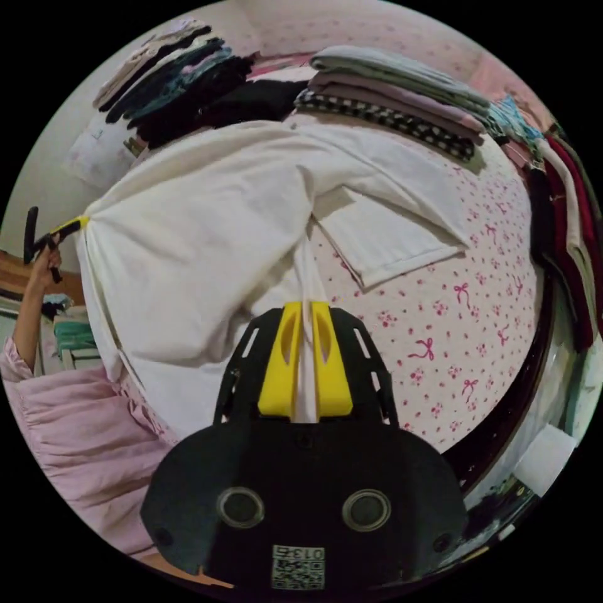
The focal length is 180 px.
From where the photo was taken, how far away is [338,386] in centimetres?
6.8

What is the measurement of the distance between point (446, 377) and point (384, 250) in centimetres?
19.4

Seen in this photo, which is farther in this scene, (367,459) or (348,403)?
(348,403)

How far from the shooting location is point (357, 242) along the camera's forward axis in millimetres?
216

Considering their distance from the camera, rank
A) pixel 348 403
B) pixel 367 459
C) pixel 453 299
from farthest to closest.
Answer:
pixel 453 299 → pixel 348 403 → pixel 367 459

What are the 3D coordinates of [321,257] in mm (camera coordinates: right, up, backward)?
(27, 65, -224)

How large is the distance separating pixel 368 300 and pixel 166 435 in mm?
464

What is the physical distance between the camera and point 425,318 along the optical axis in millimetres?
194

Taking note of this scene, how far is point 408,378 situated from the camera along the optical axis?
0.19 m

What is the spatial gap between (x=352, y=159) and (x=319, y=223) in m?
0.14

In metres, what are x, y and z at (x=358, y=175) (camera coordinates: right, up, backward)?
(0.087, 0.201, -0.219)

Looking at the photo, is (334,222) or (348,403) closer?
(348,403)

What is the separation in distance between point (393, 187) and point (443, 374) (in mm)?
280

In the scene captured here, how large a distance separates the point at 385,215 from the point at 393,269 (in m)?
0.08

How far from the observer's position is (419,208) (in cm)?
20.8

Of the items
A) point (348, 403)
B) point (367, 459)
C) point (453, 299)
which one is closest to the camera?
point (367, 459)

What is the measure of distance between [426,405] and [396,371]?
0.07 m

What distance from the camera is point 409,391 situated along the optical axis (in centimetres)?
18.8

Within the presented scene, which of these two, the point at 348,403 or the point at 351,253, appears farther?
the point at 351,253

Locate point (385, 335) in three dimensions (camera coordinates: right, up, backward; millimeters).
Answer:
(103, -35, -200)

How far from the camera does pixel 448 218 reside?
7.81 inches

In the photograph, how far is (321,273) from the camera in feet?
0.72

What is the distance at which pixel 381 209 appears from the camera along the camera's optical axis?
21.7 centimetres
